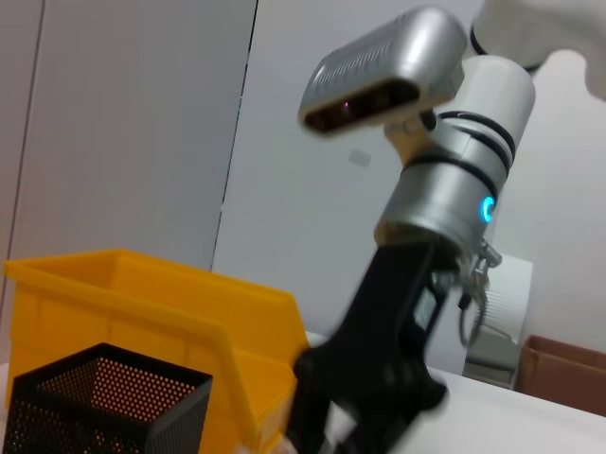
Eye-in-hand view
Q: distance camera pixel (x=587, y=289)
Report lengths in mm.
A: It's roughly 2606mm from the lens.
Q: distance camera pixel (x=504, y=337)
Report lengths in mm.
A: It's roughly 2612mm from the lens.
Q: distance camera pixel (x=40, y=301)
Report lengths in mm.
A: It's roughly 421mm from the lens.
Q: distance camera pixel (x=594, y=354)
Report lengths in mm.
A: It's roughly 2592mm from the lens.
